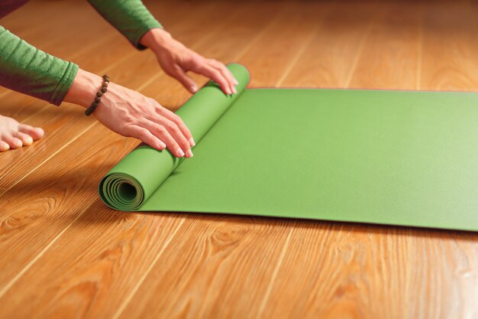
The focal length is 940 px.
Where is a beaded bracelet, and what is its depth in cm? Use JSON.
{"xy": [98, 96], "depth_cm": 131.8}
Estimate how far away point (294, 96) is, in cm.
163.1
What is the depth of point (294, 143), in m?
1.417
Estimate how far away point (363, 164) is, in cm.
133.4
